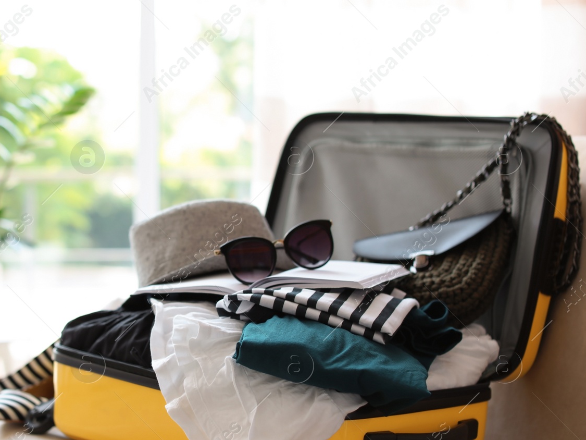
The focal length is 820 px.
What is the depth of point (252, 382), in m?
0.754
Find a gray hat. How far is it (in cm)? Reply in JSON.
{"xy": [192, 238], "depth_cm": 101.7}
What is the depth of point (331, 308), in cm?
79.6
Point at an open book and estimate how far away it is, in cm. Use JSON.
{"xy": [289, 277], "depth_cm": 87.1}
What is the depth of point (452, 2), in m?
1.475
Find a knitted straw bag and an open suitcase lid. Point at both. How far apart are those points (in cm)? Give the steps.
Knitted straw bag: at (477, 242), depth ~ 93.7 cm
Open suitcase lid: at (416, 185), depth ~ 109.0 cm
Offset in the image plane ~ 8.2 cm
Depth offset = 109.0 - 93.7 = 15.3 cm
Total distance = sqrt(offset in the image plane**2 + depth offset**2) = sqrt(8.2**2 + 15.3**2) = 17.4 cm
